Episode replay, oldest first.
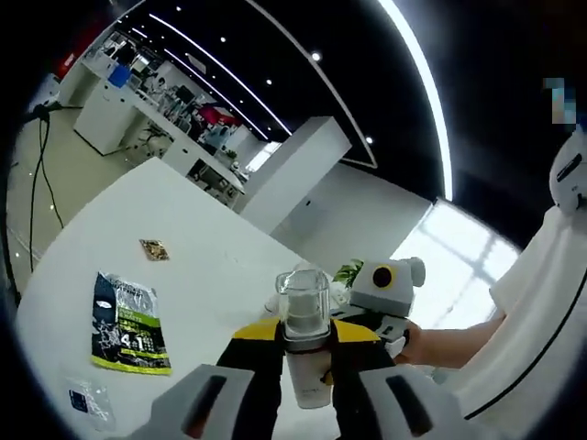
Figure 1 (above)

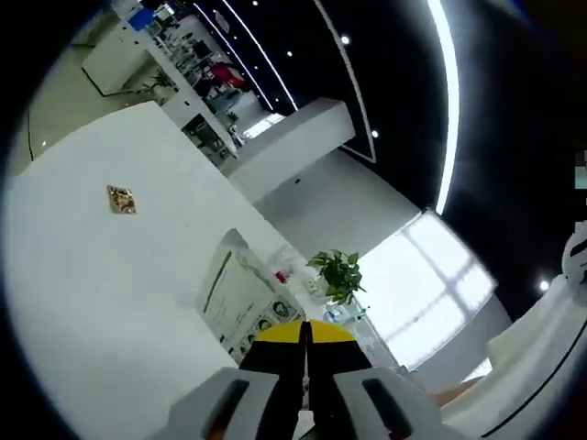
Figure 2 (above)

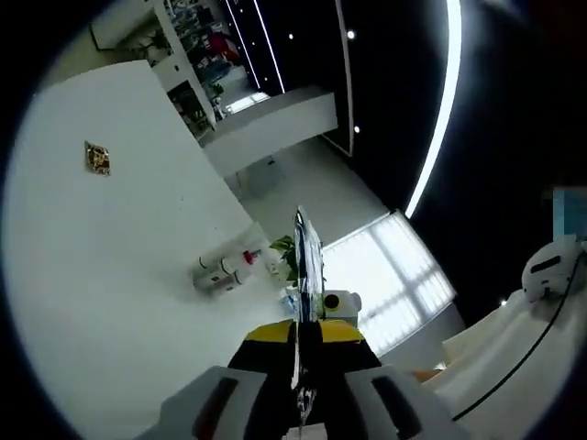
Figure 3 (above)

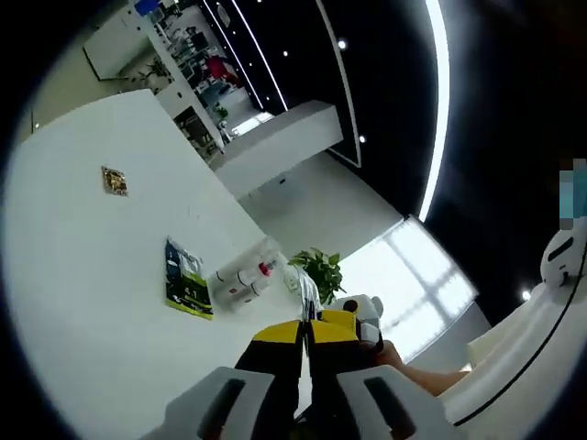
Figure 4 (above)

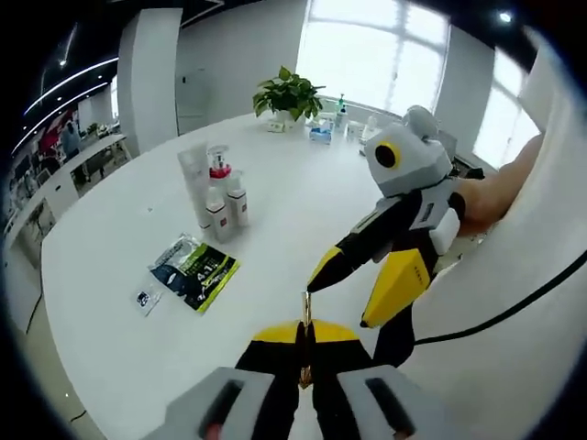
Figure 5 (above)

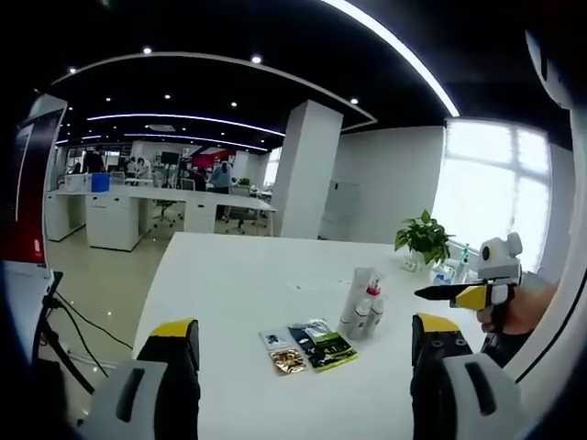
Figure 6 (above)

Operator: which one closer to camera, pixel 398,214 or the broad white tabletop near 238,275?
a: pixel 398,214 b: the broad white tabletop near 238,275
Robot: b
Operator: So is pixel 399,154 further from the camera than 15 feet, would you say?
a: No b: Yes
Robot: a
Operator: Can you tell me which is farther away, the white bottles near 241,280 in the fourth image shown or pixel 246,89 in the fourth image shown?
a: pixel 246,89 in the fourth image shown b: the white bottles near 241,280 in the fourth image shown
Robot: a
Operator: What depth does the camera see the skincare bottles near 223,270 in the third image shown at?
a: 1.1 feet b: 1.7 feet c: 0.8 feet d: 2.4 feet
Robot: a
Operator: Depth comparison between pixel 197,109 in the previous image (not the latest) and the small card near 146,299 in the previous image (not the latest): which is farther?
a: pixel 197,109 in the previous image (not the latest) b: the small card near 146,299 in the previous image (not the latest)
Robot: a
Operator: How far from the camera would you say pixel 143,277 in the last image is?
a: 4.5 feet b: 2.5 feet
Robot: a
